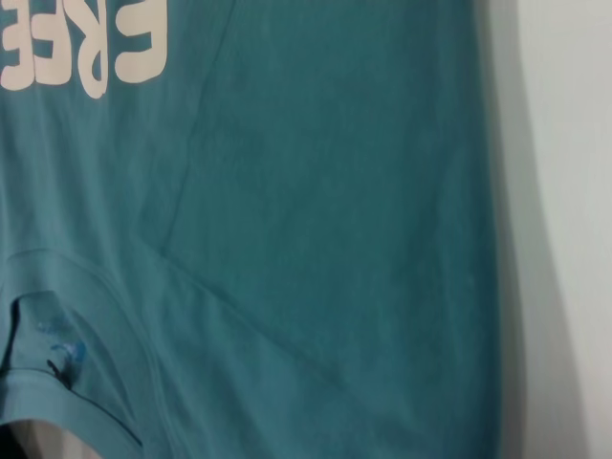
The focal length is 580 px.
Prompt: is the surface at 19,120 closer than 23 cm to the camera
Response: No.

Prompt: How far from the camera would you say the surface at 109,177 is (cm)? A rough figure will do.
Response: Looks like 27 cm.

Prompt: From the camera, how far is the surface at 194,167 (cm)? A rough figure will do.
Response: It's 24 cm away.

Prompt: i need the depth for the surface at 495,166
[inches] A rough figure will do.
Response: The camera is 7 in from the surface at 495,166.

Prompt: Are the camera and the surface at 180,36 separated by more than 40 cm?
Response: No.

